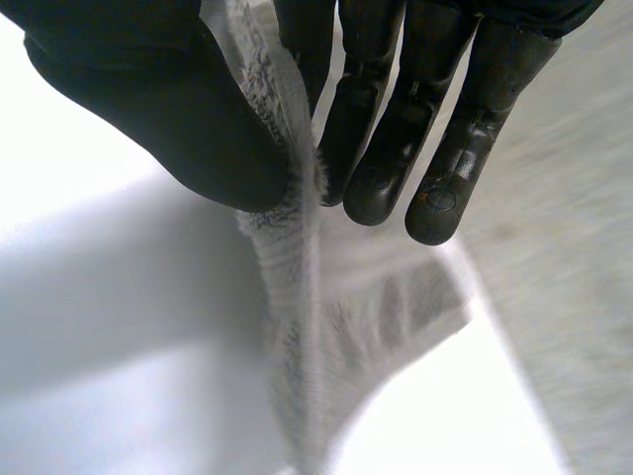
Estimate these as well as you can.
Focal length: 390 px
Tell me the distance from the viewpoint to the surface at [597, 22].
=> 49.8 cm
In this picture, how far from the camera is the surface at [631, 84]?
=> 48.3 cm
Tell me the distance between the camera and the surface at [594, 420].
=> 41.8 cm
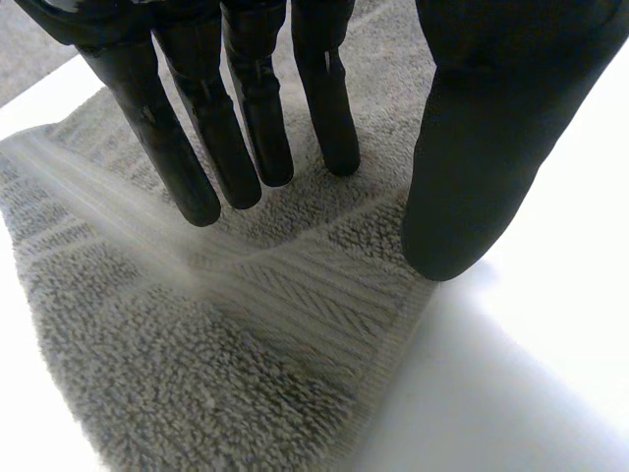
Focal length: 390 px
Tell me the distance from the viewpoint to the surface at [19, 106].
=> 54.2 cm
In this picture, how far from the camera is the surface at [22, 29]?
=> 56.4 cm
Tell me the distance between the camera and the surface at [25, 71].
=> 58.7 cm
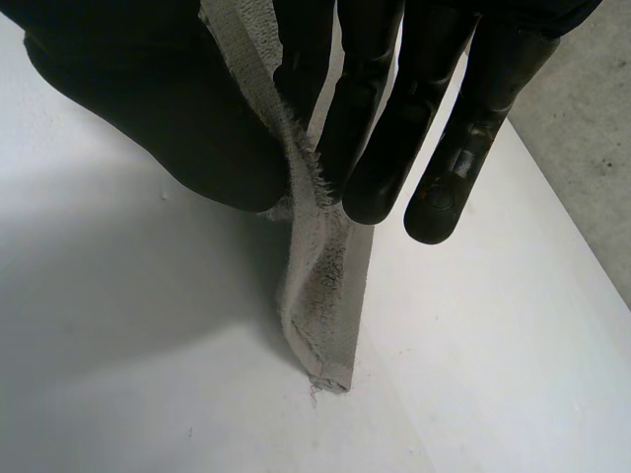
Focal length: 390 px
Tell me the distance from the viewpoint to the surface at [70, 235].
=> 13.0 cm
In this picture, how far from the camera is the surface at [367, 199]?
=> 12.0 cm
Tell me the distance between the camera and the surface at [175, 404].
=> 12.7 cm
